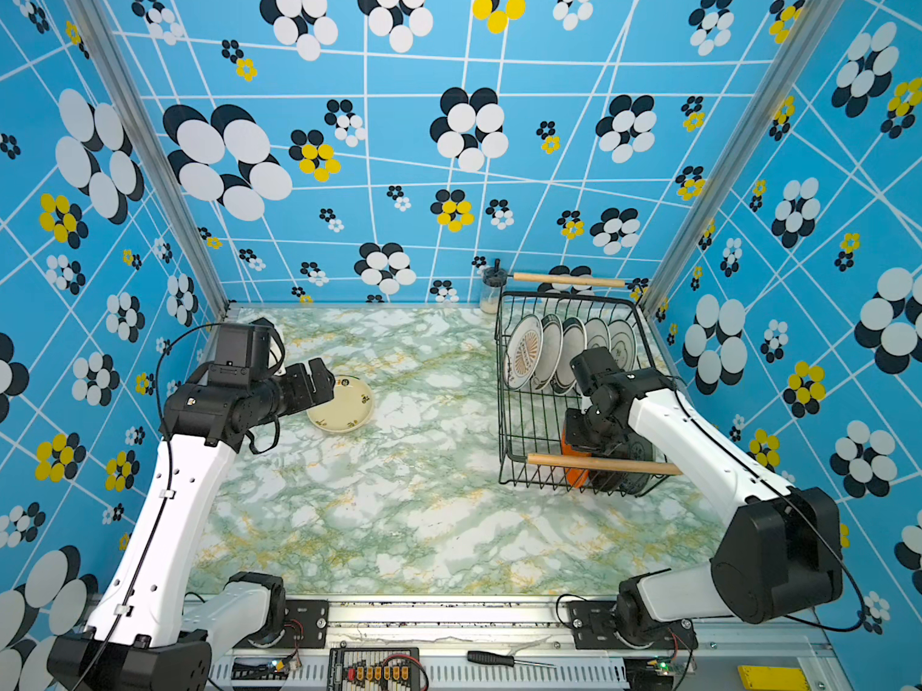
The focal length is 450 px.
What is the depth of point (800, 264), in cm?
79.4
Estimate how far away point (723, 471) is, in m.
0.47
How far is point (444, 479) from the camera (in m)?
0.92
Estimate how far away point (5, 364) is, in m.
0.61
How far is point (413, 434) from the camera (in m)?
0.98
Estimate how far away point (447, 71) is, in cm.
83.2
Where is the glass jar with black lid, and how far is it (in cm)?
(494, 276), 115.3 cm
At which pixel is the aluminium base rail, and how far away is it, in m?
(589, 639), 0.734 m
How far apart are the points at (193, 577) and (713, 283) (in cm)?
123.2
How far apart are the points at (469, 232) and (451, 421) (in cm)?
45.8
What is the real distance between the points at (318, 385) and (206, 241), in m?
0.66
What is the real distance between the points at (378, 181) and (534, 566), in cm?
84.0
